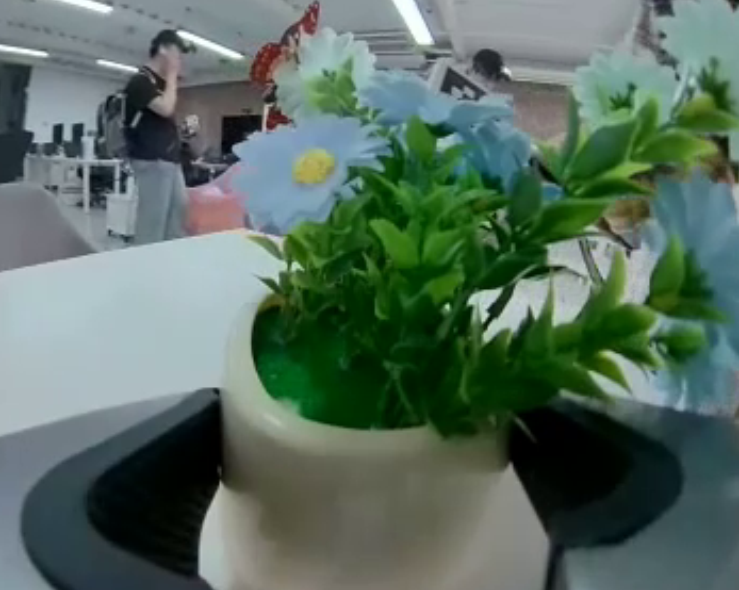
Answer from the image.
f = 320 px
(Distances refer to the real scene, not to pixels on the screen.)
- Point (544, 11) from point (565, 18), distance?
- roughly 0.26 m
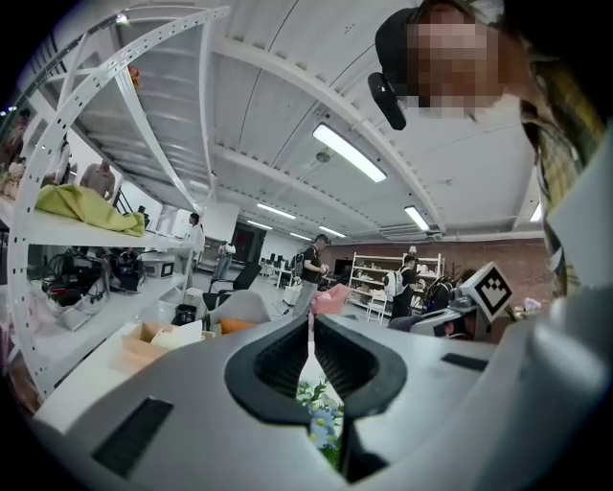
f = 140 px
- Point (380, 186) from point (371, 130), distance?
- roughly 1.46 m
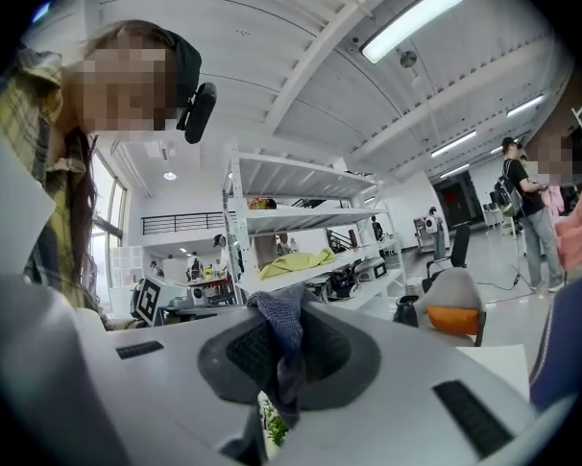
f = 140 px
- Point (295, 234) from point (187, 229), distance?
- roughly 5.09 m
